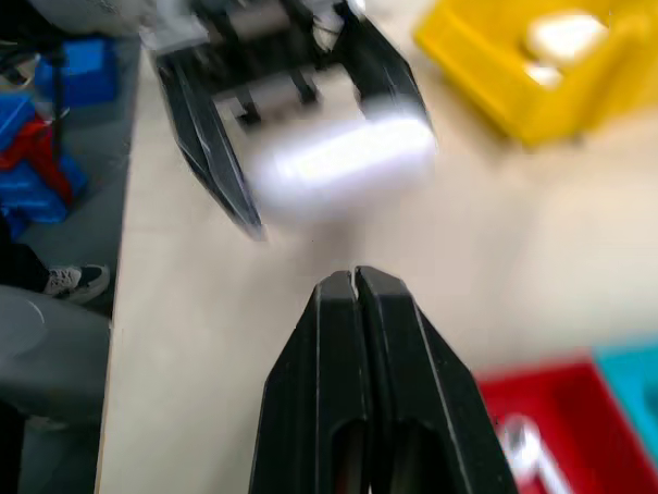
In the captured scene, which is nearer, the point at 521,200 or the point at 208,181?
the point at 208,181

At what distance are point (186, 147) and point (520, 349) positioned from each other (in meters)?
0.152

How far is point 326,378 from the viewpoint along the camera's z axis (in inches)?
2.46

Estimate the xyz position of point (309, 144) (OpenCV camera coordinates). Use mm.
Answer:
(-5, -27, 114)

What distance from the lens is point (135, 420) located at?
0.182 meters

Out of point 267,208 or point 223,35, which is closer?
point 267,208

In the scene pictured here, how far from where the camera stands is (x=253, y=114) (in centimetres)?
18.7

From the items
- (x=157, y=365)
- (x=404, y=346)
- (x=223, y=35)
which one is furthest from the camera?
(x=157, y=365)

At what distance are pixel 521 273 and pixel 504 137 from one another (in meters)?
0.099

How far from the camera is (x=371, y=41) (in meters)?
0.156

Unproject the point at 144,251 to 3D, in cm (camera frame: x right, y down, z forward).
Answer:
(-10.1, 0.3, 23.2)

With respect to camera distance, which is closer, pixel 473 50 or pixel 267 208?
pixel 267 208

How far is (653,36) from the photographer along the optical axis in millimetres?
220

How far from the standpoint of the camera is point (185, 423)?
179 millimetres

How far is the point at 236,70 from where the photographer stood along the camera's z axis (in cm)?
16.6

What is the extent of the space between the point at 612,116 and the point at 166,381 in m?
0.289

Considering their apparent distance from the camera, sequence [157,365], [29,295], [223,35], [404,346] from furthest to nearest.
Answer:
[29,295], [157,365], [223,35], [404,346]

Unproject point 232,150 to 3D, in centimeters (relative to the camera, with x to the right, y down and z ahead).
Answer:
(-3.0, -3.0, 13.4)

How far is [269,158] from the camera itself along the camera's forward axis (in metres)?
0.115

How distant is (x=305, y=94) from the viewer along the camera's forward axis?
192 millimetres

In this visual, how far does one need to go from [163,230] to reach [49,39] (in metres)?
0.131

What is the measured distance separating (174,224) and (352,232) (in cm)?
10.2

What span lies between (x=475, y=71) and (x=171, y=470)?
0.251m
